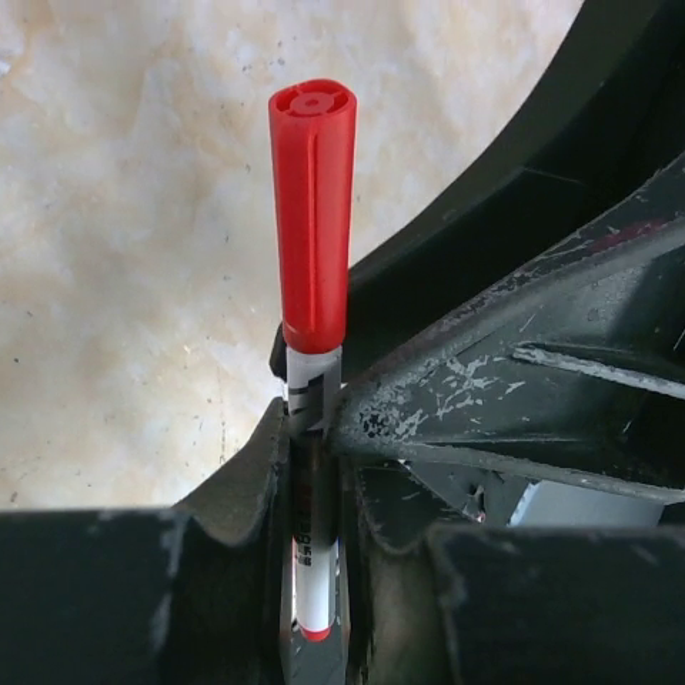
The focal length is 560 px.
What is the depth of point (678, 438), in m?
0.11
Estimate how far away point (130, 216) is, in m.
0.22
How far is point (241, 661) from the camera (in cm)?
6.5
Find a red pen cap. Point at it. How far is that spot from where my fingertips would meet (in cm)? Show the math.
Where the fingertips would meet: pixel (319, 415), depth ≈ 14.9 cm
Red pen cap: pixel (313, 113), depth ≈ 7.2 cm
Ahead = object depth - fingertip depth = 7.2 - 14.9 = -7.7 cm
Right of the fingertips ≈ -0.1 cm
Down from the fingertips ≈ -4.9 cm
Total distance = sqrt(ahead^2 + right^2 + down^2) = sqrt((-7.7)^2 + (-0.1)^2 + (-4.9)^2) = 9.1 cm
